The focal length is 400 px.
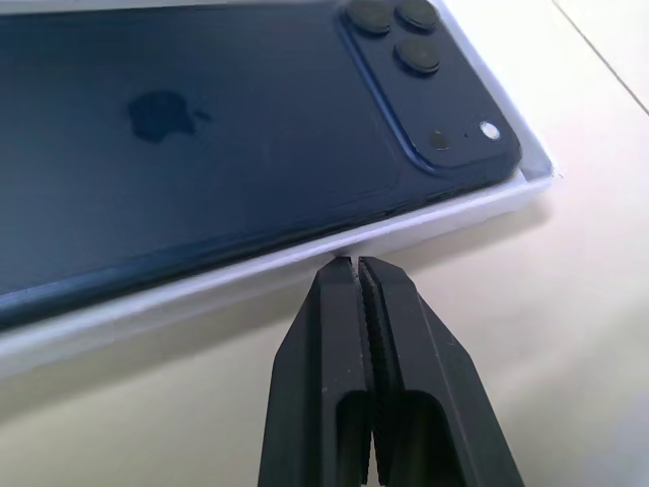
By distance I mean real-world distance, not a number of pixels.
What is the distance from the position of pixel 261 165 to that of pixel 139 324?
46 millimetres

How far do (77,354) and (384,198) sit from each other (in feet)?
0.273

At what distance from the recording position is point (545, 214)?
0.157 m

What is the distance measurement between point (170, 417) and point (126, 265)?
0.132 ft

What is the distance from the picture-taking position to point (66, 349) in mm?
87

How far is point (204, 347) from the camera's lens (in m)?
0.101

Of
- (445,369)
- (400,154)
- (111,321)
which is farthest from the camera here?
(400,154)

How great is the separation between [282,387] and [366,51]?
0.106 meters

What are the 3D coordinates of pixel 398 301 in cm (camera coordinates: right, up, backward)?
(1.4, -1.1, -7.2)

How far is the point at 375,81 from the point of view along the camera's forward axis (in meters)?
0.122

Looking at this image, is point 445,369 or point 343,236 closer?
point 445,369

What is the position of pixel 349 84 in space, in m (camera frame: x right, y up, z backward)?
(0.009, 0.047, -0.119)

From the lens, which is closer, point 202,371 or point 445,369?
point 445,369

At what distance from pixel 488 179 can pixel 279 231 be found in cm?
7.1

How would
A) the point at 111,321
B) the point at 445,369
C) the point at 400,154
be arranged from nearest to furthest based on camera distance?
the point at 445,369 < the point at 111,321 < the point at 400,154

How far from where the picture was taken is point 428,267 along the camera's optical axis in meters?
0.131

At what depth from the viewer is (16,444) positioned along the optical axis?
0.090 meters

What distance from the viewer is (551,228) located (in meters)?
0.155

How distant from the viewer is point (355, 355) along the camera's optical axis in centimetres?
6.2

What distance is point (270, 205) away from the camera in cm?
9.4

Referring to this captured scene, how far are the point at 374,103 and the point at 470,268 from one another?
64 millimetres

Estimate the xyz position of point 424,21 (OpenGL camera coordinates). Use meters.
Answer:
(0.035, 0.074, -0.132)

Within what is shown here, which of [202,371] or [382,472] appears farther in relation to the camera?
[202,371]
